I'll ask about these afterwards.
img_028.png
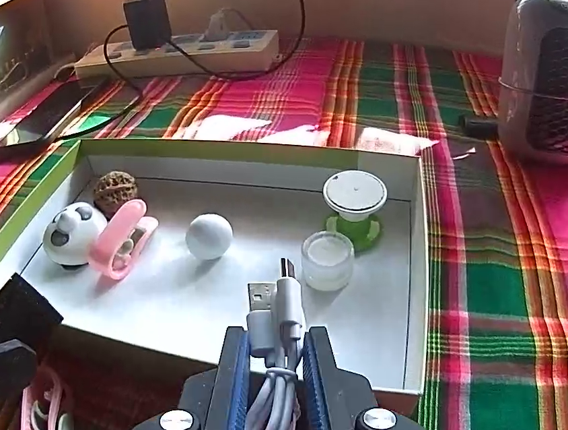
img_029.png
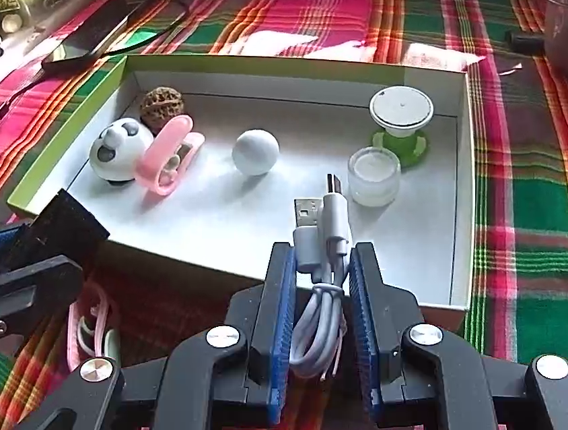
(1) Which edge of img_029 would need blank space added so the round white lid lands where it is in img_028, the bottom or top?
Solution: top
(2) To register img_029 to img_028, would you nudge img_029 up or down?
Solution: down
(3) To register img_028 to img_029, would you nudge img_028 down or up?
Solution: up
